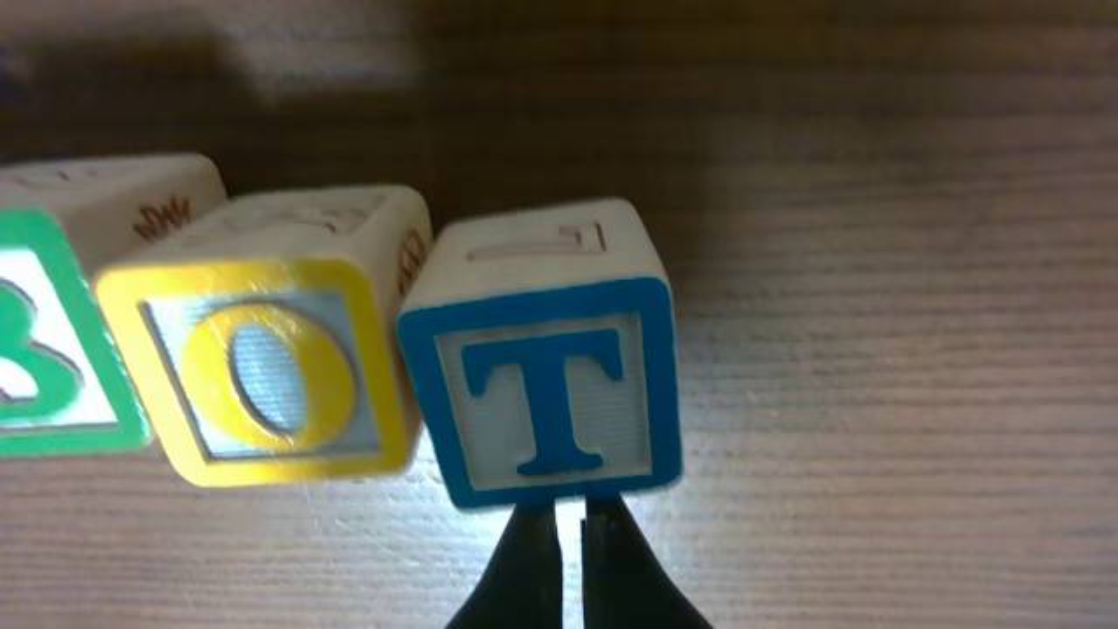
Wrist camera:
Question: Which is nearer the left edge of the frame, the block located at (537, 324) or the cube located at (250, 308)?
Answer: the cube

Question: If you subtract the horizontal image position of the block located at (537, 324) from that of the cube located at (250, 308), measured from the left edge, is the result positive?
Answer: no

